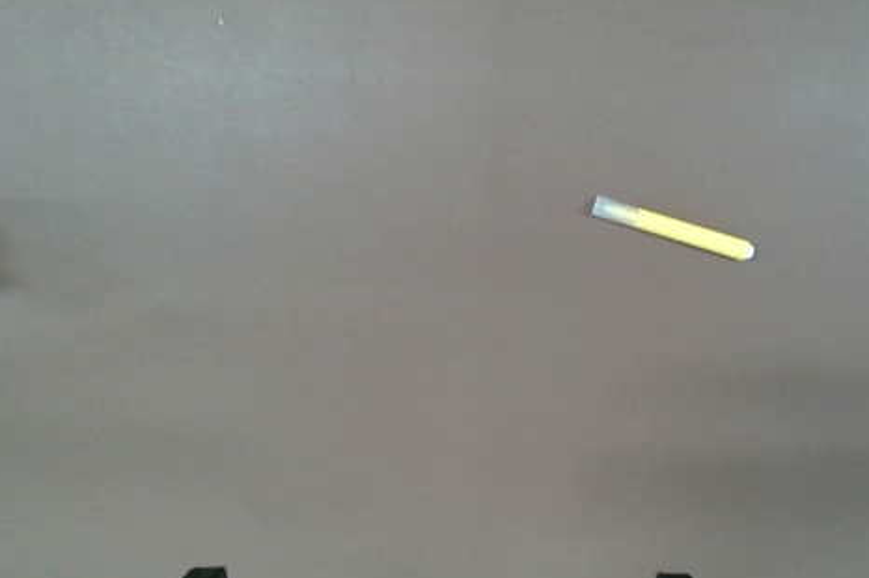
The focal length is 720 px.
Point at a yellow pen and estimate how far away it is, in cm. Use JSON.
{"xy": [606, 209], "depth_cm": 57.7}
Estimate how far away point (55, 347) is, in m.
0.619
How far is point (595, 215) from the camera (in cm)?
57.9
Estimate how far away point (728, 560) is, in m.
0.632
